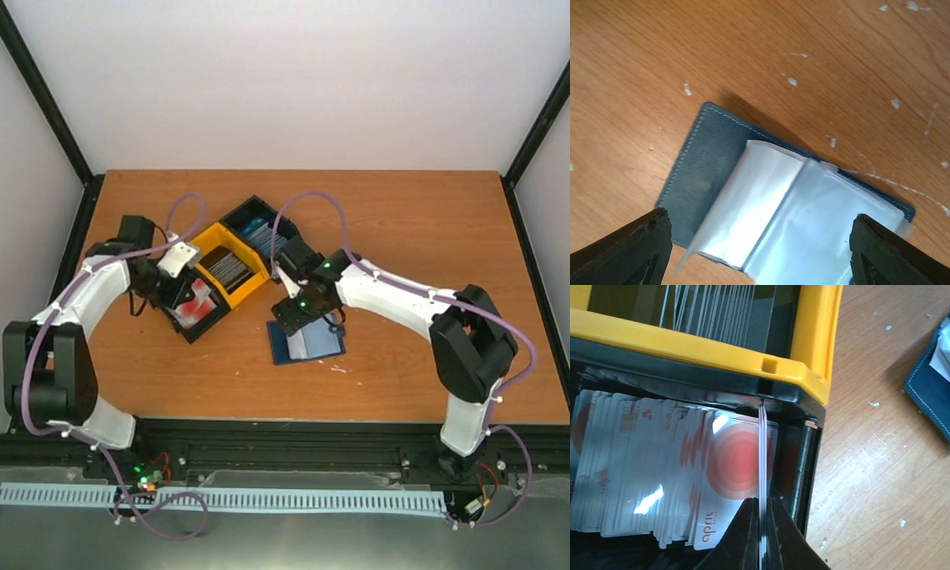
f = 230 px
What is the distance between the wooden table @ (x=748, y=54) and the card holder @ (x=697, y=178), measured point to point?
A) 0.062 m B) 0.088 m
Answer: B
Could you estimate how far the card holder @ (x=697, y=178) is from the camera?
A) 0.150 m B) 0.324 m
Answer: A
Estimate the real-world distance between the surface at (x=704, y=29) and the surface at (x=792, y=187).
A) 0.121 m B) 0.186 m
Answer: A
How far does the wooden table @ (x=748, y=54) lie from the point of view of this shot?
A) 0.043 m B) 0.082 m C) 0.155 m
Answer: C
Report the depth value at the surface at (x=745, y=104).
A) 0.160 m B) 0.314 m
Answer: A
